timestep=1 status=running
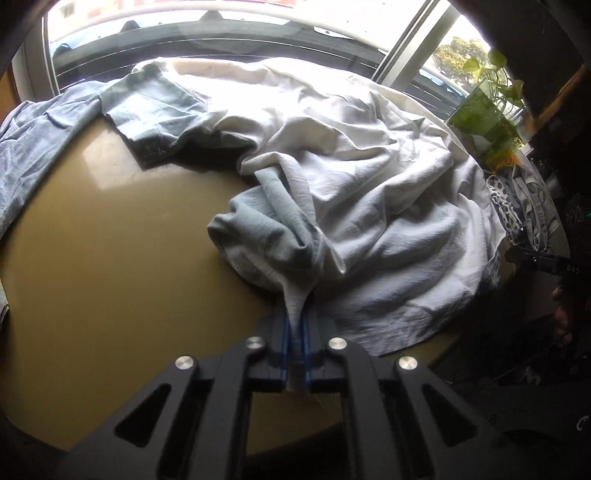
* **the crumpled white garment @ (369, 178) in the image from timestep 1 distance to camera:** 0.160 m
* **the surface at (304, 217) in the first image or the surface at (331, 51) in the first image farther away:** the surface at (331, 51) in the first image
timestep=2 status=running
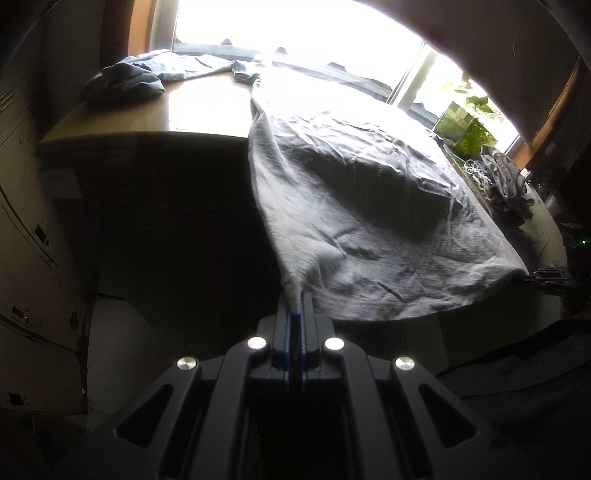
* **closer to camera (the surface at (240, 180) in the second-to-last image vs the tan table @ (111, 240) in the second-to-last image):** the tan table @ (111, 240) in the second-to-last image
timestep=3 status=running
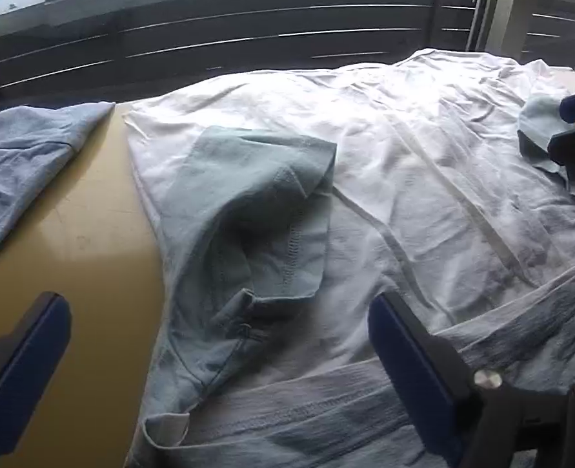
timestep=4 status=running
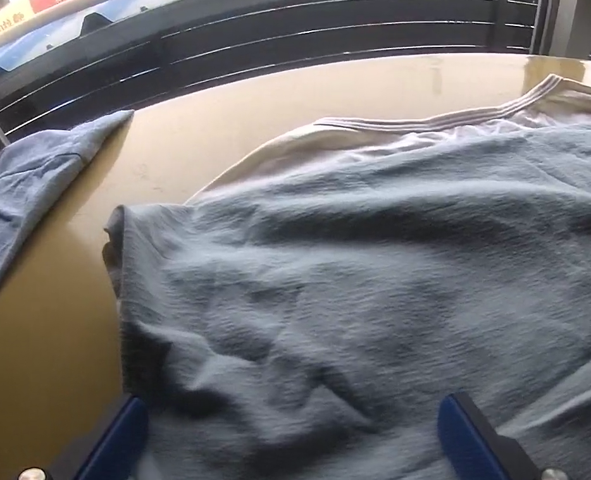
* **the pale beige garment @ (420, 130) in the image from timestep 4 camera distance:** 0.199 m
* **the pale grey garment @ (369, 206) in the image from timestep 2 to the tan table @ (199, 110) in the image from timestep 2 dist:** 0.236 m
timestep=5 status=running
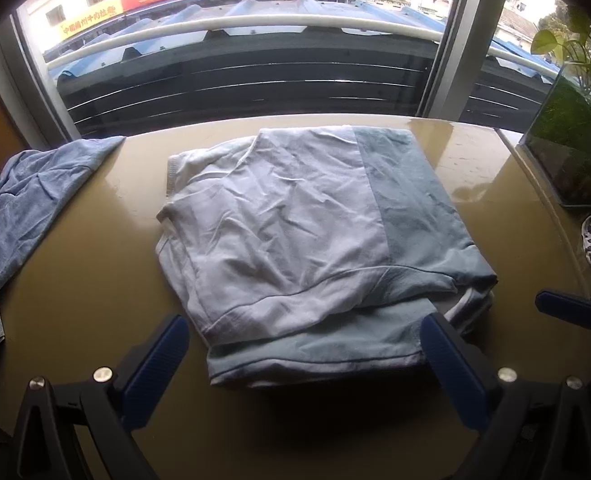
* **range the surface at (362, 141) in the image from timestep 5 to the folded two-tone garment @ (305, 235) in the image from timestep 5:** 0.111 m
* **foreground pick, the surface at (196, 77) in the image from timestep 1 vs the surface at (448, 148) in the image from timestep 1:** the surface at (196, 77) in the image from timestep 1
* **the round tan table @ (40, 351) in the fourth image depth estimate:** 0.150 m
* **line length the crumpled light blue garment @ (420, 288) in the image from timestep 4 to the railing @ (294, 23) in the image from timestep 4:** 0.518 m
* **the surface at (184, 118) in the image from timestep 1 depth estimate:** 0.149 m
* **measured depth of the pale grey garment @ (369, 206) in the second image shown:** 0.248 m
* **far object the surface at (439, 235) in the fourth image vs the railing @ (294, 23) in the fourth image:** the railing @ (294, 23) in the fourth image
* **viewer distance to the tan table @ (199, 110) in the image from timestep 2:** 0.225 m
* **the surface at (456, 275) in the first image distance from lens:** 0.167 m
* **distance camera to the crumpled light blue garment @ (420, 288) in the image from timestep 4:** 0.131 m
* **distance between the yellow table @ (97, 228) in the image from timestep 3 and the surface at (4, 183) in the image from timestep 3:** 0.087 m
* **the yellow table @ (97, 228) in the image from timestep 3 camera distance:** 0.216 m
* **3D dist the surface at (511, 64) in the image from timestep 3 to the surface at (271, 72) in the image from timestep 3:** 0.258 m
